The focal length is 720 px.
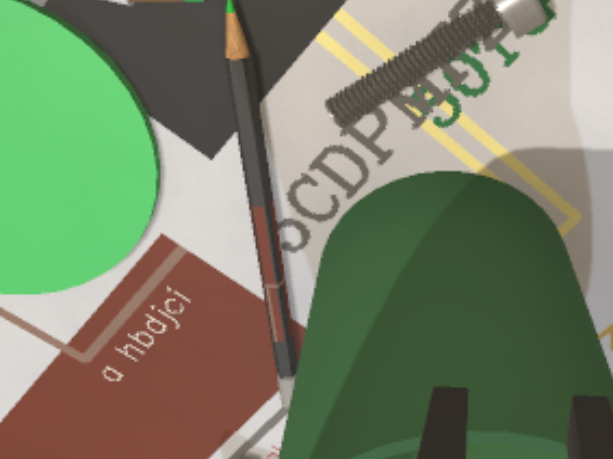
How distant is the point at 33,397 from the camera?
0.290 m

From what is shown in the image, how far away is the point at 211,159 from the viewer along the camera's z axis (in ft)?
0.761

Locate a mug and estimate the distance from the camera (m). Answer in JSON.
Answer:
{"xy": [520, 356], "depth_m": 0.147}

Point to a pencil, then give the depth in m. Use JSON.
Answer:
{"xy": [261, 202], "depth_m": 0.229}

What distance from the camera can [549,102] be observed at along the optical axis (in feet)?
0.680

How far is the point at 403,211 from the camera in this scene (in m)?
0.207

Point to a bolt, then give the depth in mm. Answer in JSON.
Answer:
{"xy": [440, 46], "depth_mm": 190}

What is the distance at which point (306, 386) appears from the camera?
172mm

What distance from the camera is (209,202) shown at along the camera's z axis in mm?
240

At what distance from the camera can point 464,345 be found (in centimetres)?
15.0

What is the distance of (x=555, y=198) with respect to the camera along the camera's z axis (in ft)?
0.730
